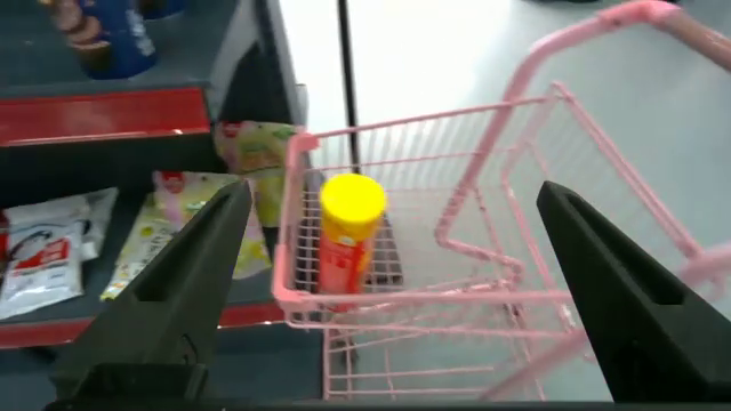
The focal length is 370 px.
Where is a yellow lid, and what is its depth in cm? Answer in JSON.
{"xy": [351, 193], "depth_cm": 38.8}
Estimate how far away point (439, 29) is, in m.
2.544
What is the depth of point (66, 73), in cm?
34.6
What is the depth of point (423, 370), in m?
1.081
